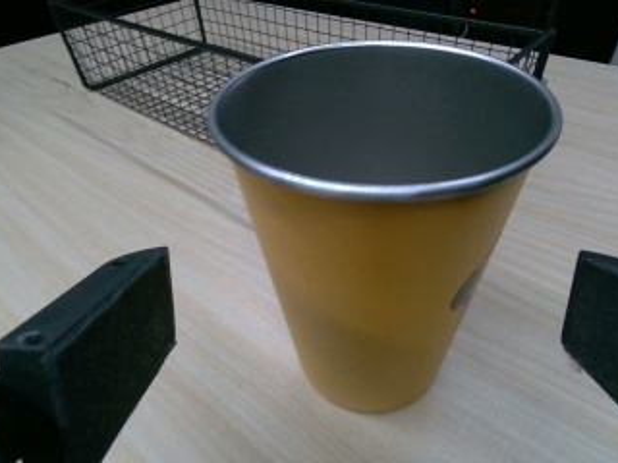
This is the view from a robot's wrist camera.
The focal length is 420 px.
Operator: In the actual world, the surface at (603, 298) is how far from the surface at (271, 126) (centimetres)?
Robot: 10.1
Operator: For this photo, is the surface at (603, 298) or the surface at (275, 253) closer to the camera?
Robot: surface at (603, 298)
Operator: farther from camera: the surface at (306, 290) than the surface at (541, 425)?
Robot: No
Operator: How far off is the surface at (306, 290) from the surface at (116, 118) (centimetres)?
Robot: 32.0
